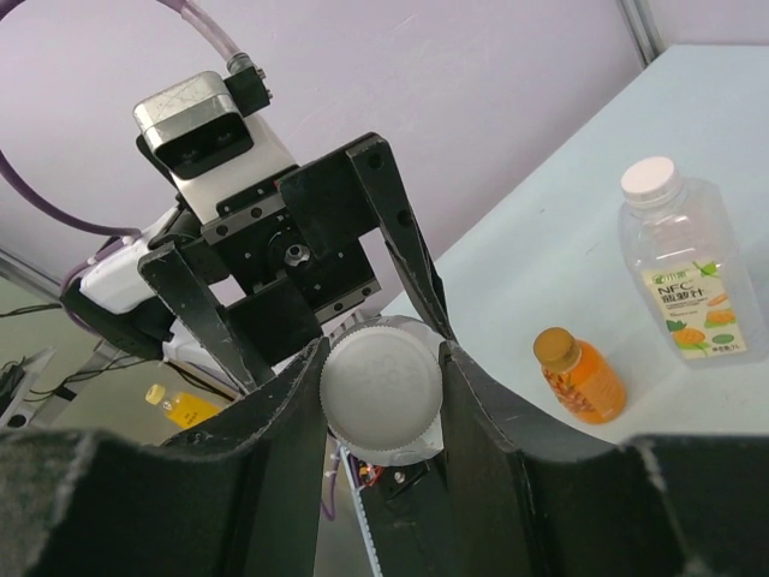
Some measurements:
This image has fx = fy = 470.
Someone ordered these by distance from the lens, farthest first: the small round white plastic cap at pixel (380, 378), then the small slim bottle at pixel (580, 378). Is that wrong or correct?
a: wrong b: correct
a
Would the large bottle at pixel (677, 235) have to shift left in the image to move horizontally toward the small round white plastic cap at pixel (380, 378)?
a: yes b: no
a
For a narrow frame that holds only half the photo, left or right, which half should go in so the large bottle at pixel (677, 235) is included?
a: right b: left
a
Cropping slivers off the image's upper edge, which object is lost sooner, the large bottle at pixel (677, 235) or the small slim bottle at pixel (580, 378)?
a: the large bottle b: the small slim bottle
a
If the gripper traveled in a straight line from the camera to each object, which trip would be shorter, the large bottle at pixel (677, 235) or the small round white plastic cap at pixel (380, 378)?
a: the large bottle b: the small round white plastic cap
b
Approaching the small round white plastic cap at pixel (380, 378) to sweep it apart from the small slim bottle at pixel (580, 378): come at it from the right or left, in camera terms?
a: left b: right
b
